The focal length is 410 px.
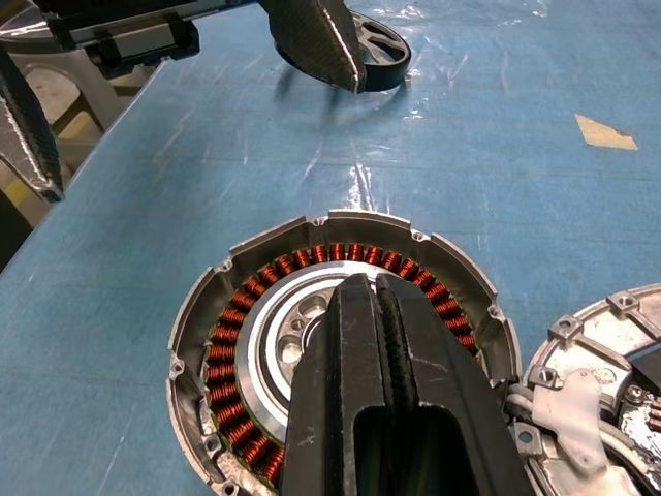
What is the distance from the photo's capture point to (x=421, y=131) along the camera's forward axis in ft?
0.748

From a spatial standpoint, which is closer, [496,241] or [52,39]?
[52,39]

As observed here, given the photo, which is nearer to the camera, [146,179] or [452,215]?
[452,215]

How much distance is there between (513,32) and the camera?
0.301 meters

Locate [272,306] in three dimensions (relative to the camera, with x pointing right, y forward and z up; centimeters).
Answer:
(-1.6, 12.4, -1.8)

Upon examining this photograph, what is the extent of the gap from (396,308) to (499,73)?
0.808ft

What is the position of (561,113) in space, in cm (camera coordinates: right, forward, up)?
(13.8, 23.6, 7.9)

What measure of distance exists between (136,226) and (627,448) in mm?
193

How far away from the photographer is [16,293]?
171mm

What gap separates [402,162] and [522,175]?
5.9cm

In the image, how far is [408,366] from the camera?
6.4 cm

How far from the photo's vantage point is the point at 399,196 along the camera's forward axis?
196mm

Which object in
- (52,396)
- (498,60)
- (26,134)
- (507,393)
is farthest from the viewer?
(498,60)

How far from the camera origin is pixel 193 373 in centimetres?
11.6

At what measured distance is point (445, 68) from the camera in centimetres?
27.0

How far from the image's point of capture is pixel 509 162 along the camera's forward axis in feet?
0.685

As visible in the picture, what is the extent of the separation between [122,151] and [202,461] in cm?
18.7
